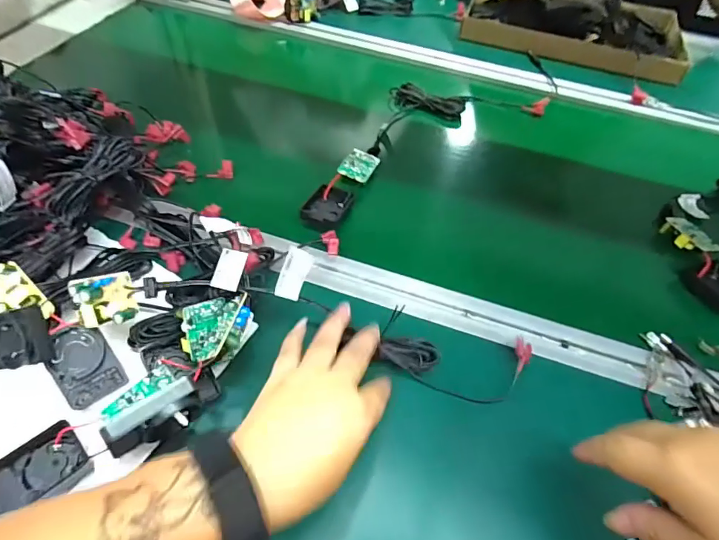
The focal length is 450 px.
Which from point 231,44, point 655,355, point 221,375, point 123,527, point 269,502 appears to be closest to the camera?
point 123,527

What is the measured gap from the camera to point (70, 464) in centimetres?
30.1

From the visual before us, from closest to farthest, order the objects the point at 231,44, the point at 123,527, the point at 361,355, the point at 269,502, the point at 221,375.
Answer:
the point at 123,527
the point at 269,502
the point at 361,355
the point at 221,375
the point at 231,44

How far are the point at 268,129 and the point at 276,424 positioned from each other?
3.944 feet

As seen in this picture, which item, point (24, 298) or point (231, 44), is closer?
point (24, 298)

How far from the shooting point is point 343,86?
1.205 meters

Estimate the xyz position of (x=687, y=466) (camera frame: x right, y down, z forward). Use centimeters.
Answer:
(15.2, 9.1, 20.7)

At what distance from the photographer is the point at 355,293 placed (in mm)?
418

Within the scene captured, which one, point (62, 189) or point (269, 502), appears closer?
point (269, 502)

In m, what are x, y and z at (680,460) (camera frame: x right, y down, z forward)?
(0.152, 0.090, 0.212)

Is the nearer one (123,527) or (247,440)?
(123,527)

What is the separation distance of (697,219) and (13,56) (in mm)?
945

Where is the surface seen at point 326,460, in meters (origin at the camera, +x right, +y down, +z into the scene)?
(-0.018, 0.104, 0.243)

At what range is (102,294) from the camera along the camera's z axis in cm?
32.4

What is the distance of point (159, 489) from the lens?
212 millimetres

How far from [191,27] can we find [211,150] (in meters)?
0.336

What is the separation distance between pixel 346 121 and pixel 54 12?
2.419 ft

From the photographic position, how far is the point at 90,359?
33.1 centimetres

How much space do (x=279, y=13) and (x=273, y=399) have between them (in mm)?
670

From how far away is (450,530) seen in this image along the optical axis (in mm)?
307

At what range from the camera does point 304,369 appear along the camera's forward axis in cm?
29.1

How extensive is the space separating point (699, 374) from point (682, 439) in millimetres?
193

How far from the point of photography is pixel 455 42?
2.487 feet
